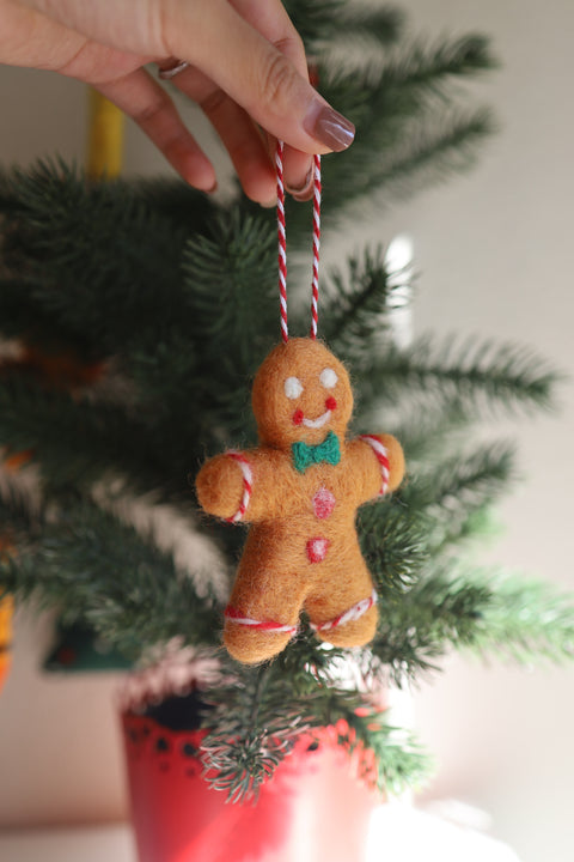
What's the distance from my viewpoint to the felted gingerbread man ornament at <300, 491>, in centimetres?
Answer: Approximately 31.5 cm.
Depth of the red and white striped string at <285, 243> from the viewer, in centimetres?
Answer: It's roughly 34.9 cm from the lens.
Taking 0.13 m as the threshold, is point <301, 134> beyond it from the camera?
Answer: yep
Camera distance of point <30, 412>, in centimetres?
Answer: Roughly 40.1 cm.
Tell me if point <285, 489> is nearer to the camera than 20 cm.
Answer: nope
